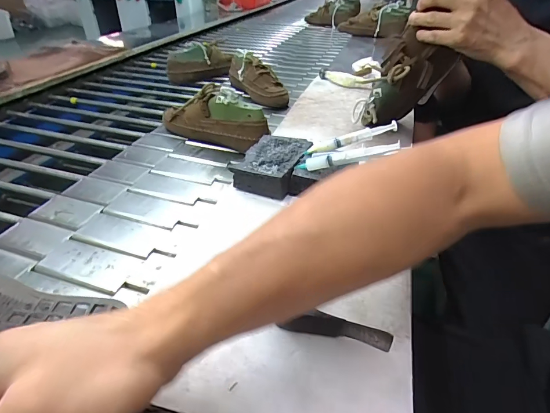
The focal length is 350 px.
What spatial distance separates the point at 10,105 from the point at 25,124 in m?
0.15

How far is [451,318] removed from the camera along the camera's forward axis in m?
0.92

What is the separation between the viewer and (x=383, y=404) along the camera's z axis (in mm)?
270

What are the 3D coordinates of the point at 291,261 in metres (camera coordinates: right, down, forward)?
(0.010, 0.035, 0.222)

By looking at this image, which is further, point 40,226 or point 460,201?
point 40,226

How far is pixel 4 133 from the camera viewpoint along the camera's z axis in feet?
2.56

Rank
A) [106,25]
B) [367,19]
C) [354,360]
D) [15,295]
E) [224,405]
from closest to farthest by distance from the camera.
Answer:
[224,405] < [354,360] < [15,295] < [367,19] < [106,25]

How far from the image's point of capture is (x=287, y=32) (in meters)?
1.91

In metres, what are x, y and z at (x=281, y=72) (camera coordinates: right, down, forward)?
(0.023, -0.458, 1.199)

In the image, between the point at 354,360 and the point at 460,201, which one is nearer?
the point at 460,201

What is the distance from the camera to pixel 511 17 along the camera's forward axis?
460 mm

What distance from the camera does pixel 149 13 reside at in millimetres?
2177

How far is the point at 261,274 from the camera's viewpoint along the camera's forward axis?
0.21 meters

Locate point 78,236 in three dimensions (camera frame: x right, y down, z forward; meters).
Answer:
(-0.279, 0.042, 0.499)

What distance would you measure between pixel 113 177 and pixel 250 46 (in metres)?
1.59

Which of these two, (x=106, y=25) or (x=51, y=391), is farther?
(x=106, y=25)

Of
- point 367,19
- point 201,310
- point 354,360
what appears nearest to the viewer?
point 201,310

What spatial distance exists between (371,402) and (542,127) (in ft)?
0.75

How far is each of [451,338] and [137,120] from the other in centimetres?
78.0

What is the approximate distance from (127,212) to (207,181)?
14.7 cm

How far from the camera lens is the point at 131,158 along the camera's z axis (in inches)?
27.16

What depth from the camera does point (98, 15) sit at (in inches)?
91.01

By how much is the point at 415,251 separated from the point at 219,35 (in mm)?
1970
